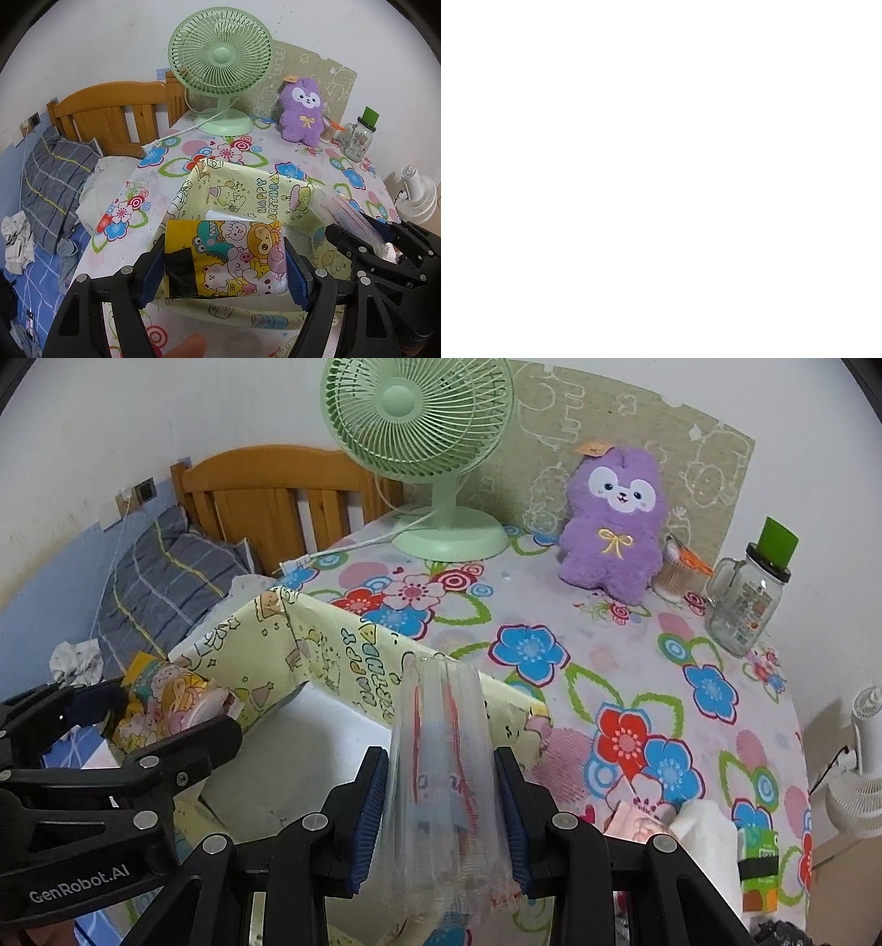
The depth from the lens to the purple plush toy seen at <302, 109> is 390 mm.
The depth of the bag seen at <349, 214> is 131 mm.
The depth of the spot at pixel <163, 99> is 507 mm.
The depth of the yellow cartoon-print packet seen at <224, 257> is 92 mm.
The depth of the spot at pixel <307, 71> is 385 mm.
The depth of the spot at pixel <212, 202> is 238 mm.
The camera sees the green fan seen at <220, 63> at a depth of 253 mm.
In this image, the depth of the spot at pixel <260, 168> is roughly 348 mm.
